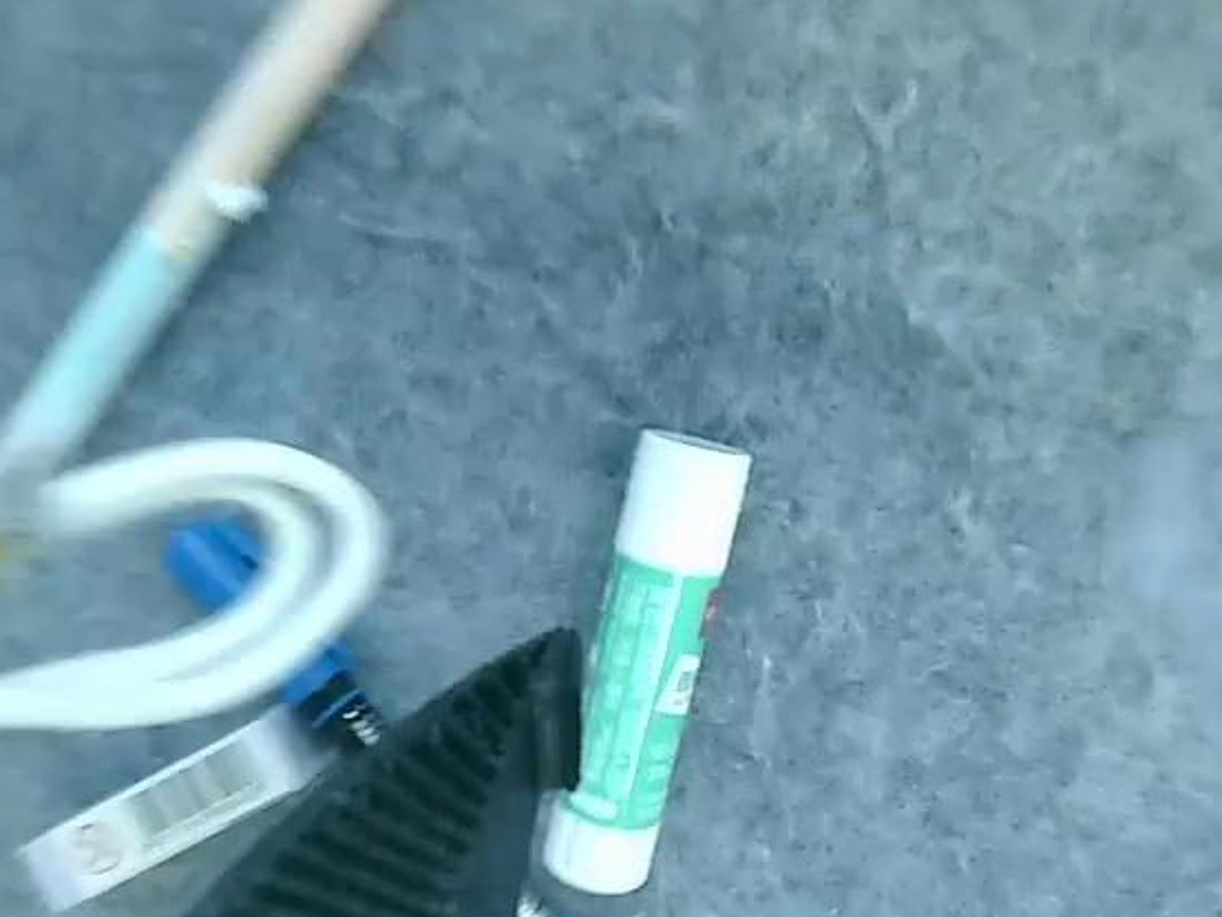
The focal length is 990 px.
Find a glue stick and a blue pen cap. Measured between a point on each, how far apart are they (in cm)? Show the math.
Glue stick: pixel (652, 659), depth ≈ 17.2 cm
Blue pen cap: pixel (222, 564), depth ≈ 19.6 cm
Offset in the image plane ≈ 8.6 cm
Depth offset = 19.6 - 17.2 = 2.4 cm
Distance = sqrt(offset in the image plane^2 + depth offset^2) = sqrt(8.6^2 + 2.4^2) = 8.9 cm
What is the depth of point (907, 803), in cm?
18.5
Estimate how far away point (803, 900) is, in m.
0.189
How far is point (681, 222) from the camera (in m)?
0.183
